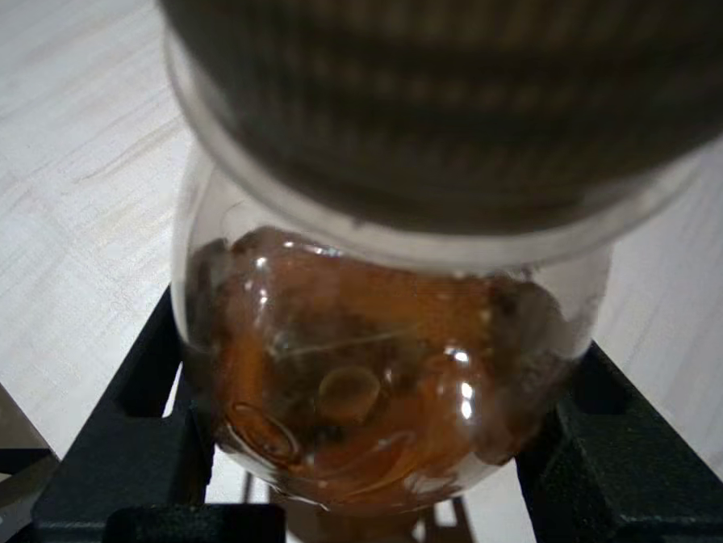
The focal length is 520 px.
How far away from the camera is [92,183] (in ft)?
0.89

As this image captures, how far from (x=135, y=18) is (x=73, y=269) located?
16.9cm

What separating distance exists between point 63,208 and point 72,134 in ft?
0.16

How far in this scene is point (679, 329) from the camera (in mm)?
252

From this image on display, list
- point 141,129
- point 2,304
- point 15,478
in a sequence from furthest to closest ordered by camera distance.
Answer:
point 15,478, point 141,129, point 2,304

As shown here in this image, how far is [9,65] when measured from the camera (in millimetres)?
299

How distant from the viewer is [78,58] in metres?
0.30

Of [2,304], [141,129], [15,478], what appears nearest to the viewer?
[2,304]

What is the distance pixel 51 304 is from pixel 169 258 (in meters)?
0.06

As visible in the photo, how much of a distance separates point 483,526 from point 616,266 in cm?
13.8

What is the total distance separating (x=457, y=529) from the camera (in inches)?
8.55

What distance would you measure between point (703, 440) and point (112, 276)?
0.28 m

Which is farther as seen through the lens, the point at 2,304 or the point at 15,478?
the point at 15,478

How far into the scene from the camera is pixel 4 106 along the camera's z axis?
0.944 ft

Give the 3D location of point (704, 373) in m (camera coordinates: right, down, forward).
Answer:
(0.153, 0.046, 0.245)

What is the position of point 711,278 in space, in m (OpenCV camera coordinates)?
(0.166, 0.003, 0.262)

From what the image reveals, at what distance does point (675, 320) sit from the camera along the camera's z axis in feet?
0.83

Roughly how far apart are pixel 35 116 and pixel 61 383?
160mm

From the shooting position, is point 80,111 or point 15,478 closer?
point 80,111

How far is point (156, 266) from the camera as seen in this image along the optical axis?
25.3 centimetres

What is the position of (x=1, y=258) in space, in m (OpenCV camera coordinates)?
(-0.186, -0.007, 0.252)

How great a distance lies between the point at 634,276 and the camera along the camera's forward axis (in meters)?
0.26
